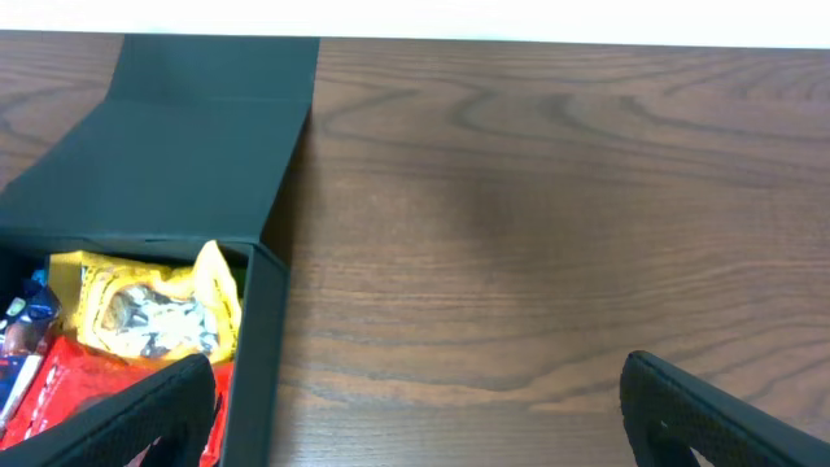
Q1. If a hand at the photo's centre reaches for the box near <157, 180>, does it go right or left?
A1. Left

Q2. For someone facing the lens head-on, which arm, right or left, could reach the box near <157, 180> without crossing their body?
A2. Right

